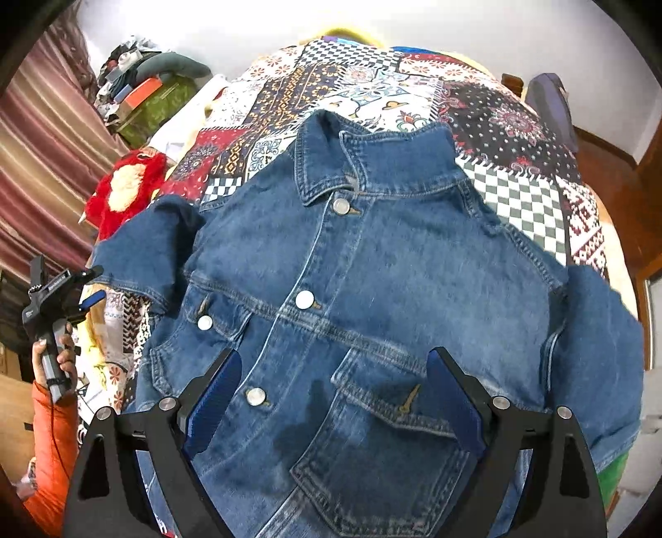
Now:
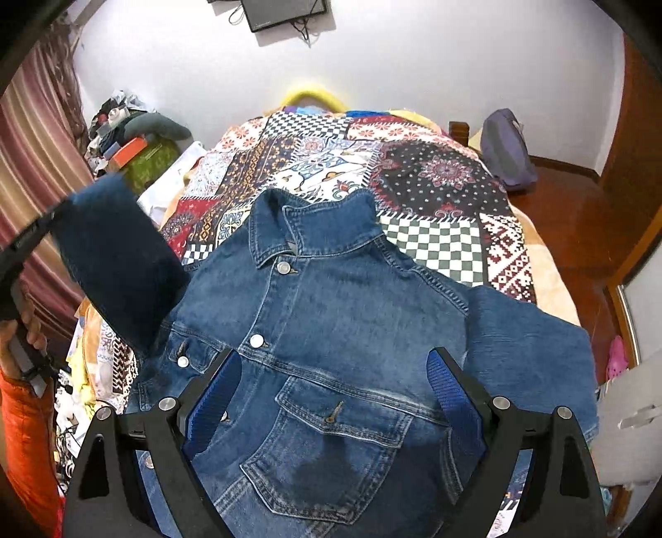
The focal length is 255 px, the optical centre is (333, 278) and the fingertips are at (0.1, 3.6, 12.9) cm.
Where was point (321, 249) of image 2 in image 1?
[391, 187]
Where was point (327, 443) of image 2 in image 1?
[399, 439]
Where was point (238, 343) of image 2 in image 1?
[280, 302]
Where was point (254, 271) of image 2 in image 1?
[300, 209]
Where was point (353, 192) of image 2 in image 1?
[428, 125]
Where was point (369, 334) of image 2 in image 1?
[447, 298]
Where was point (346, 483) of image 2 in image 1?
[419, 487]
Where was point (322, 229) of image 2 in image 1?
[391, 163]
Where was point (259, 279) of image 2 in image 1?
[307, 219]
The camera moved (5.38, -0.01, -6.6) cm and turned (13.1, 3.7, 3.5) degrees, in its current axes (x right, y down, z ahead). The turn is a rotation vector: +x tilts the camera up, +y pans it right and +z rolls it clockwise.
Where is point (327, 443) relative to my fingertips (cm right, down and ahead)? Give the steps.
Match in image 1: (399, 439)
Lens distortion: large, but it has little effect on this depth
Without the rotation = (399, 439) rotated by (-13.1, -3.7, -3.5) degrees = (406, 527)
Shift in y = 527 - 443 = 84 px
Pixels from centre = 527 - 278 = 249 px
Depth = (focal length · move down - pixels from centre · move ahead) / shift = (255 · (-0.01) - 249 · (-6.6)) / 84 = (-2.55 - (-1643.4)) / 84 = 1640.85 / 84 = 19.5 cm
Right of the camera ≈ -0.6 cm
Down from the camera ≈ 14.9 cm
Offset = (right, down, depth) - fingertips = (-0.6, 14.9, 19.5) - (0.1, 3.6, 12.9) = (-0.7, 11.3, 6.6) cm
Would the fingertips close on that exact spot? no
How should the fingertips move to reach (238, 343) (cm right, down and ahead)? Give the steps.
Match in image 1: (280, 302)
Lens distortion: too large to triangulate
Depth by eye ≈ 29.3 cm
Right of the camera ≈ -11.8 cm
Down from the camera ≈ 8.0 cm
Offset = (right, down, depth) - fingertips = (-11.8, 8.0, 29.3) - (0.1, 3.6, 12.9) = (-11.9, 4.4, 16.4) cm
Would the fingertips close on that exact spot? no
